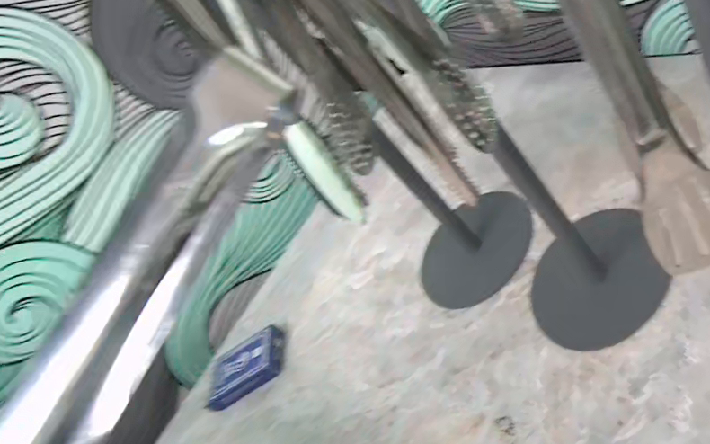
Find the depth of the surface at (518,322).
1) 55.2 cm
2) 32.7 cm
1)

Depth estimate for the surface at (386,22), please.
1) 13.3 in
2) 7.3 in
1)

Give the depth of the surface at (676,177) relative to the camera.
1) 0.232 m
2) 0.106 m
1)

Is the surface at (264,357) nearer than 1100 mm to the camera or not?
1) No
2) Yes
2)

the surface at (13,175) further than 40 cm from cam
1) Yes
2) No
1)

